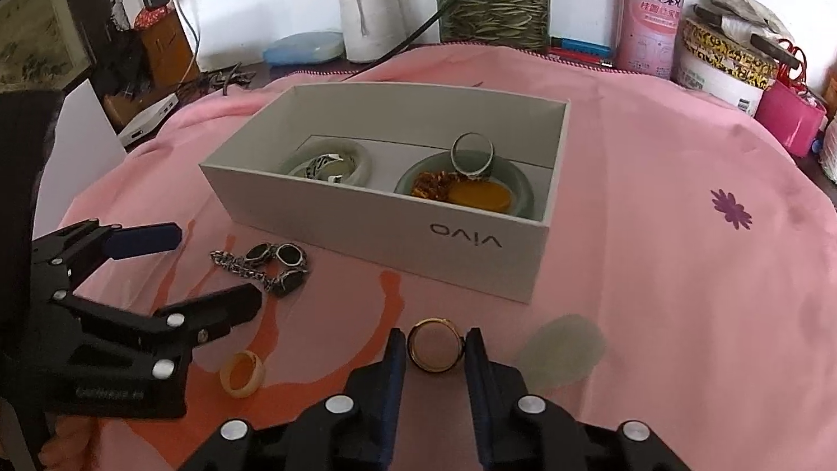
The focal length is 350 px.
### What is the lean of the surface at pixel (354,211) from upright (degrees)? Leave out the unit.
1

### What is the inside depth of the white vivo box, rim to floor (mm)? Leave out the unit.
44

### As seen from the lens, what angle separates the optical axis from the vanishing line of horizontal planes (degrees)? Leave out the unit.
48

